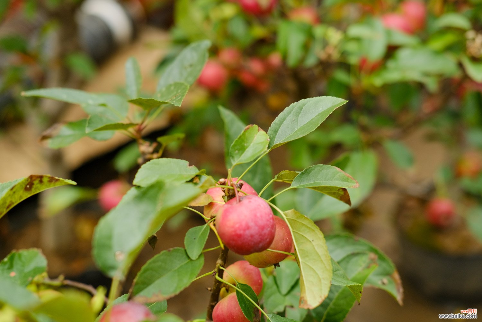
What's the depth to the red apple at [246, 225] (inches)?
around 13.1 in
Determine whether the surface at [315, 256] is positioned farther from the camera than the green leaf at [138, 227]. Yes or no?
yes
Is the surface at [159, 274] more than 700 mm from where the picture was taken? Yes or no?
no
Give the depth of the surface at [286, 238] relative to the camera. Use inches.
around 15.0 in
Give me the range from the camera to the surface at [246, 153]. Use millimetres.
around 376 mm
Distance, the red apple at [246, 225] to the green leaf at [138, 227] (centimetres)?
around 7.1 cm
